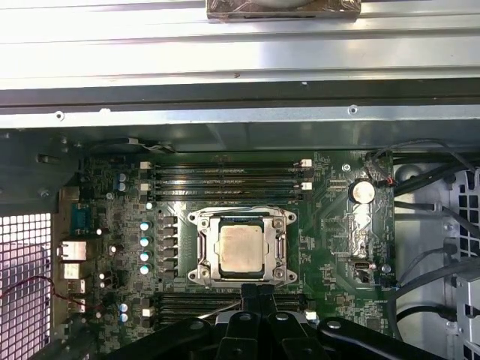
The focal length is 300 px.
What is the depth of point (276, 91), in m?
0.136
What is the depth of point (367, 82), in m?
0.134
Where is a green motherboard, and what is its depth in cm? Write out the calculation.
Pixel: (139, 202)
Endpoints: (88, 255), (393, 240)
Span in pixels = √((393 − 88)² + (255 − 240)²) = 305 px
Actual span ≈ 28.2 cm
Depth = focal length × actual span ÷ span in pixels = 300 × 28.2 ÷ 305 = 27.7 cm
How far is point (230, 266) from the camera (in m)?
0.274
